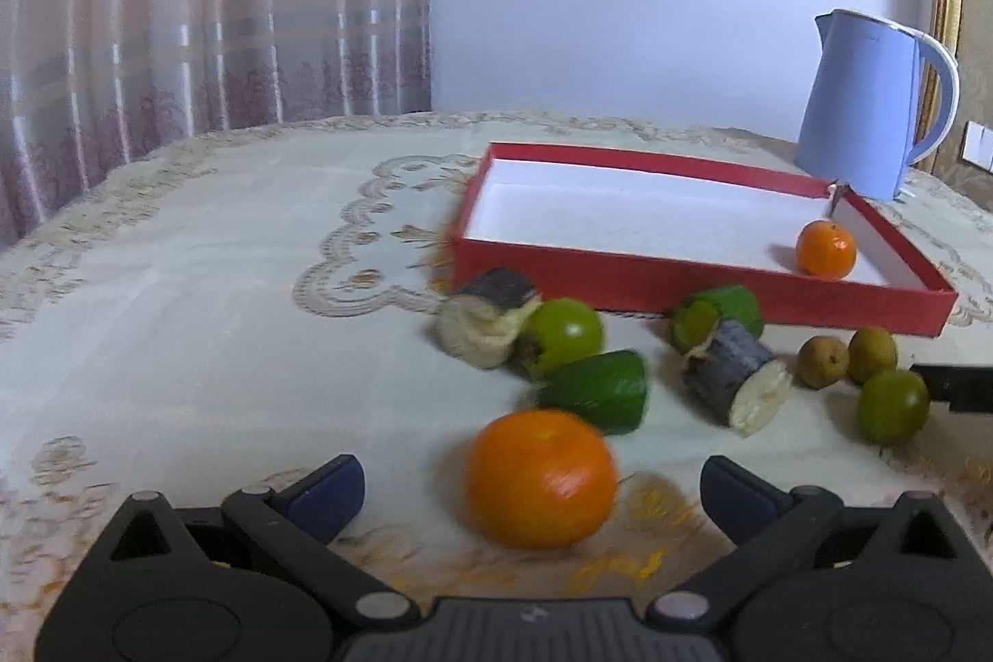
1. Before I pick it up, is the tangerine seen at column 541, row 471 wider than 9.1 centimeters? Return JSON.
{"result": false}
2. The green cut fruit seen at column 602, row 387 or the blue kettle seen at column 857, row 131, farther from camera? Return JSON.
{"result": "blue kettle"}
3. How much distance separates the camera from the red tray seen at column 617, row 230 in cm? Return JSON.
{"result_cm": 32.8}
